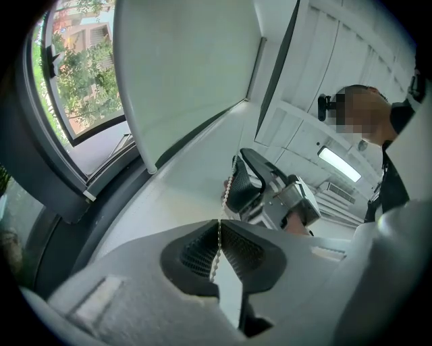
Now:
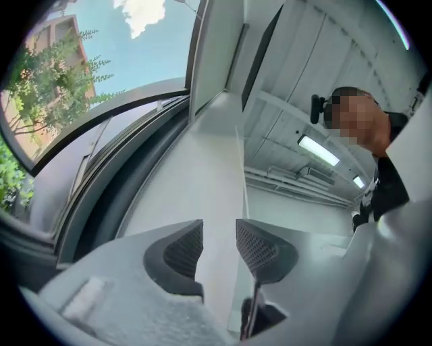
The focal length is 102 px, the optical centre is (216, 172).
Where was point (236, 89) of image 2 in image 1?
[256, 99]
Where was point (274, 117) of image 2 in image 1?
[294, 127]
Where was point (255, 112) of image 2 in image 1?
[275, 122]
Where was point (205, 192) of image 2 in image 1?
[212, 172]
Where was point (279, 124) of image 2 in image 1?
[300, 135]
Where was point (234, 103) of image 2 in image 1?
[253, 112]
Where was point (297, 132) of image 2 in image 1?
[318, 143]
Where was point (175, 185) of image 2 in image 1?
[190, 164]
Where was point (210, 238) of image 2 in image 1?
[209, 204]
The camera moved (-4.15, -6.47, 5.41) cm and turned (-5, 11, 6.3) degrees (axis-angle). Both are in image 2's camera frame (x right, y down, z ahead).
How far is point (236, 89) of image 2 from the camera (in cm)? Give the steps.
In image 1: (256, 99)
Lens distortion: too large to triangulate
Depth by eye ≈ 94.7 cm
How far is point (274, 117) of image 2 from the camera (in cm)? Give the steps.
In image 1: (294, 127)
Lens distortion: too large to triangulate
Depth by eye ≈ 131.1 cm
